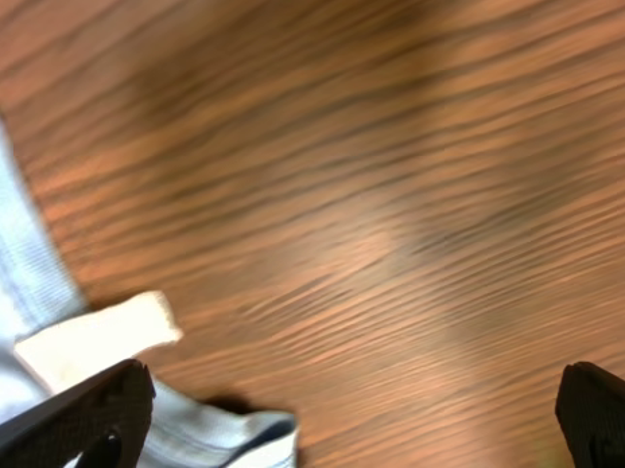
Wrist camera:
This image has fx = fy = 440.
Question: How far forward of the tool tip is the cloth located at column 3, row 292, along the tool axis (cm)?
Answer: roughly 6.0 cm

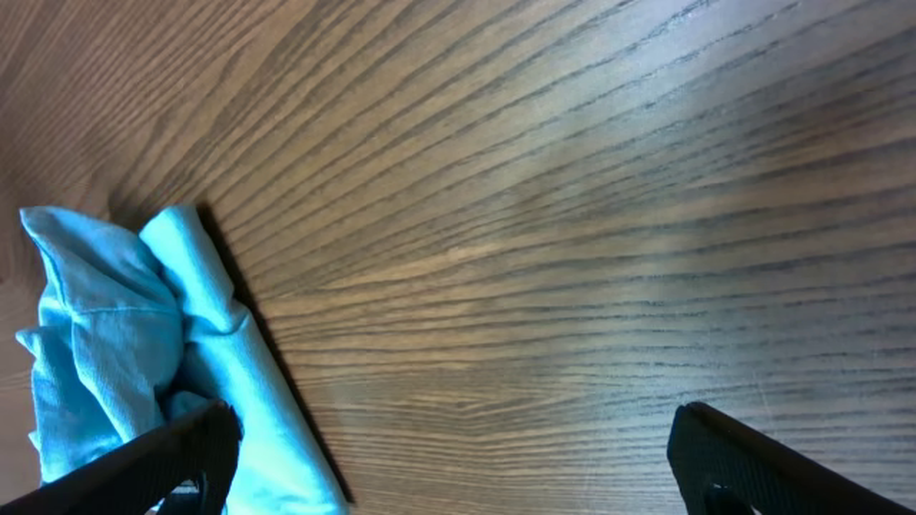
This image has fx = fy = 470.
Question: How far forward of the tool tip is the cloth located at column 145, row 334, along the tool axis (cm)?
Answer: roughly 14.3 cm

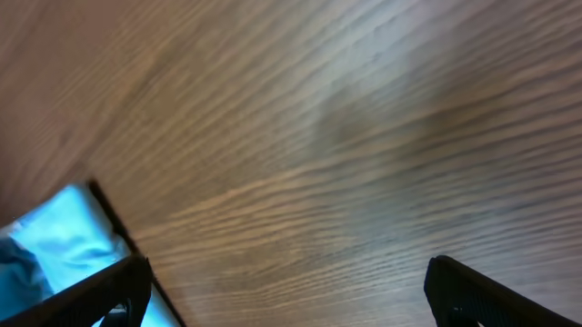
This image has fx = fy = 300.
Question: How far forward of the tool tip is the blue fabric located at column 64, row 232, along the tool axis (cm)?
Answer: roughly 16.6 cm

